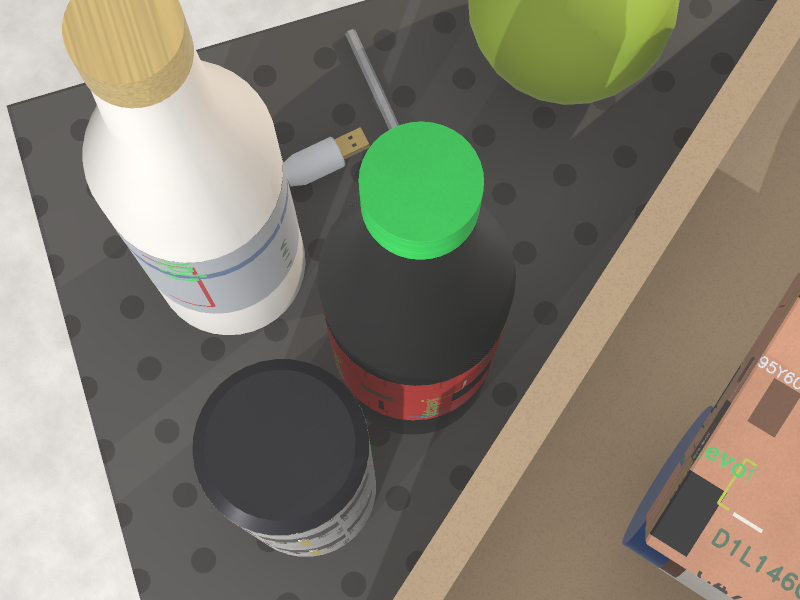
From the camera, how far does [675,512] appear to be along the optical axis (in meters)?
0.43

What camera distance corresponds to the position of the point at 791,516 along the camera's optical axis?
42.7cm

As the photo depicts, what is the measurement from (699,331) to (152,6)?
292 millimetres

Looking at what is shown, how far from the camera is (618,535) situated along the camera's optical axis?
54.9 cm

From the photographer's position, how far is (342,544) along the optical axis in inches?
21.18

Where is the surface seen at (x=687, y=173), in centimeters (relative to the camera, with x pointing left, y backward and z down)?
(-8.2, -40.7, -3.6)

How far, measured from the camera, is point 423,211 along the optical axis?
0.34m

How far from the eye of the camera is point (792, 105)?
1.931 ft

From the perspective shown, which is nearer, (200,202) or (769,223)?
(200,202)

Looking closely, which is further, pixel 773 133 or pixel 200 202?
pixel 773 133

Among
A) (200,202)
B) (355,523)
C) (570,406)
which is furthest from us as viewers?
(570,406)

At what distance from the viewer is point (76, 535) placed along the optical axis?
140.4 centimetres

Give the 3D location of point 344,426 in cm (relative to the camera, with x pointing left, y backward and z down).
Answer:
(1.7, -42.7, 3.8)

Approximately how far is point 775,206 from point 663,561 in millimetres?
159

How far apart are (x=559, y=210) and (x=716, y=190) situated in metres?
0.06

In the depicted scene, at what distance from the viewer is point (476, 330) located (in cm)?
41.8

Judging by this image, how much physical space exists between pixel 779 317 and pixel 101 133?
0.21 metres

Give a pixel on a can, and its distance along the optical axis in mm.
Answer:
(287, 456), 425 mm
